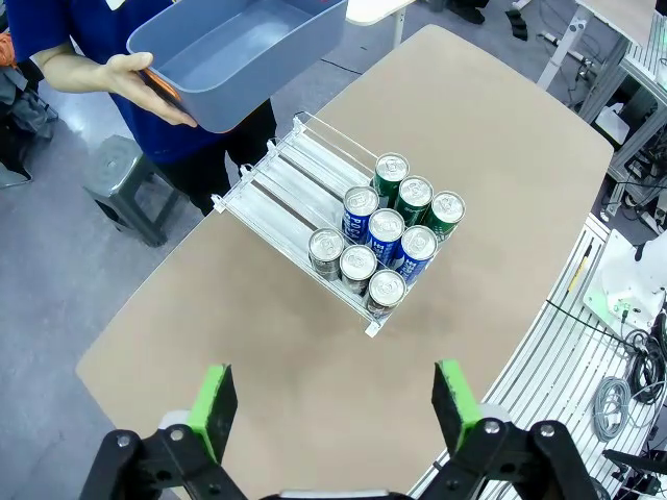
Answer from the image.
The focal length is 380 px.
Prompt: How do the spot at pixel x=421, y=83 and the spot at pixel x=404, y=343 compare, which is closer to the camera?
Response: The spot at pixel x=404, y=343.

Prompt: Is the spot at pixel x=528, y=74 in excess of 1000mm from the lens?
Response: Yes.

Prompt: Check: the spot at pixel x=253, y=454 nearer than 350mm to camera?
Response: No.

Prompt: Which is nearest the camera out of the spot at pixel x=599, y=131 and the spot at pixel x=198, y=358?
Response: The spot at pixel x=198, y=358.

